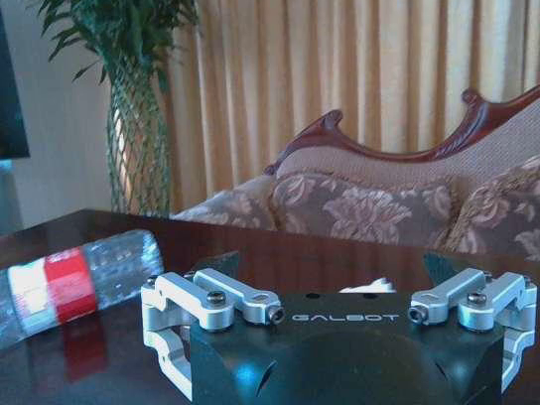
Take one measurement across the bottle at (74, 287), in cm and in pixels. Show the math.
True size ≈ 5.9 cm
Edges: (61, 252), (85, 313)
Size in the image = √((85 − 61)² + (313 − 252)²) = 66 px
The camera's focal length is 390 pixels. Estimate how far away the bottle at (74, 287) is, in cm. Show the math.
Depth = focal length × true size / size in the image = 390 × 5.9 / 66 = 34.9 cm
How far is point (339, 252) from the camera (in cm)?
47.0
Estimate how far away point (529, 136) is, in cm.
141.0
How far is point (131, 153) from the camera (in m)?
1.963
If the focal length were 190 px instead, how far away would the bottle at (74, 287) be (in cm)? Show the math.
Depth = focal length × true size / size in the image = 190 × 5.9 / 66 = 17.0 cm
